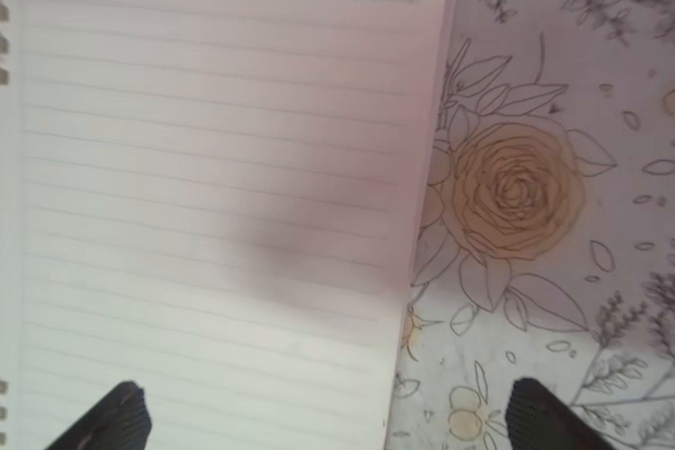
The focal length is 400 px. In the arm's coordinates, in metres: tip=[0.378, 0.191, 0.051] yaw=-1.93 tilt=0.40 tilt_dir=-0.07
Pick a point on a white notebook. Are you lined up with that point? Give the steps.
White notebook: pixel (204, 116)
Going straight down, the gripper lands at: (341, 333)
Error right in the image ≈ -0.047 m
Error up in the image ≈ 0.068 m
Image right, in the arm's axes = (cos(yaw), sin(yaw)) = (cos(-1.93), sin(-1.93)) = (-0.352, -0.936)
Image up, in the arm's axes = (-sin(yaw), cos(yaw)) = (0.936, -0.352)
Move = error right * image right + error up * image up = -0.047 * (-0.352, -0.936) + 0.068 * (0.936, -0.352) = (0.080, 0.020) m
New position = tip + move = (0.378, 0.191) + (0.080, 0.020) = (0.458, 0.211) m
Distance to move = sqrt(0.080^2 + 0.020^2) = 0.082 m
Lined up (within 0.02 m)? 0.082 >= 0.02, so no
